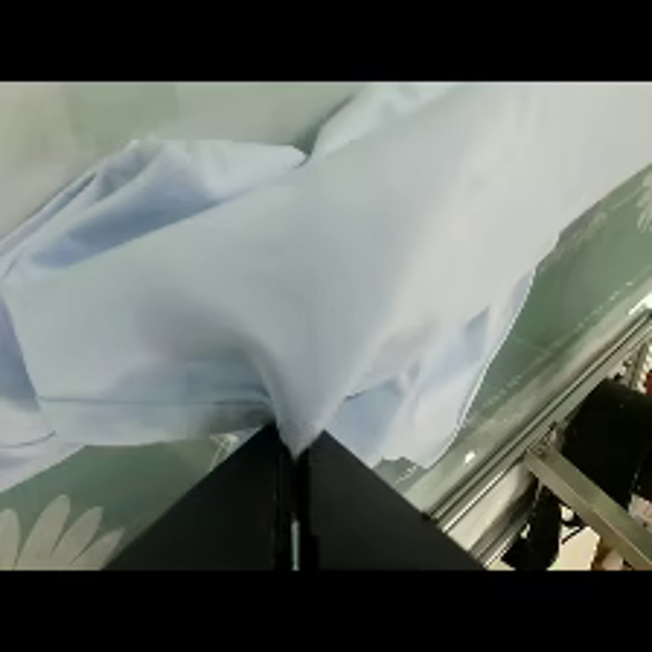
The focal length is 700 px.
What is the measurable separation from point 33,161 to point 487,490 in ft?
1.578

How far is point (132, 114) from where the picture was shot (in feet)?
0.724

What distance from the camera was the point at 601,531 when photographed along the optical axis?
21.89 inches

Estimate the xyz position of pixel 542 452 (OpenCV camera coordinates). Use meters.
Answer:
(0.210, 0.101, 0.615)

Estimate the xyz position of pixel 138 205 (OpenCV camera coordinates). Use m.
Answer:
(-0.056, -0.045, 0.235)

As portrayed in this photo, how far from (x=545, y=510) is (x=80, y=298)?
57.4cm

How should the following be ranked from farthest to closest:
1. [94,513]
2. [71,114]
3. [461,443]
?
[461,443] > [94,513] > [71,114]

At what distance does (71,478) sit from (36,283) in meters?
0.081

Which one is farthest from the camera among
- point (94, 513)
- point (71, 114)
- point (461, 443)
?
point (461, 443)

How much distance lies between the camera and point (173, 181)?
239 mm

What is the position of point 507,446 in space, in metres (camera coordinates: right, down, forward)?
(0.175, 0.094, 0.598)

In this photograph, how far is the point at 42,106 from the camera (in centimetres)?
19.9

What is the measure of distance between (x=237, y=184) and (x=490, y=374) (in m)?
0.316

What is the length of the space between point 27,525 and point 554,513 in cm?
55.3

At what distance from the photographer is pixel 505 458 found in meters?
0.595

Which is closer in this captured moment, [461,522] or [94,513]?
[94,513]

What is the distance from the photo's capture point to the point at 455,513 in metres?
0.561

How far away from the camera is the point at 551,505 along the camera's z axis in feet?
2.215

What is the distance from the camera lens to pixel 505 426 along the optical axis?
1.917 ft

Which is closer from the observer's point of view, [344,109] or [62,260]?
[62,260]

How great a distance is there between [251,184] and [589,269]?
15.86 inches

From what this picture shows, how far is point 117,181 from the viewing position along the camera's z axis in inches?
8.93

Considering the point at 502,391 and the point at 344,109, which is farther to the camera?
the point at 502,391
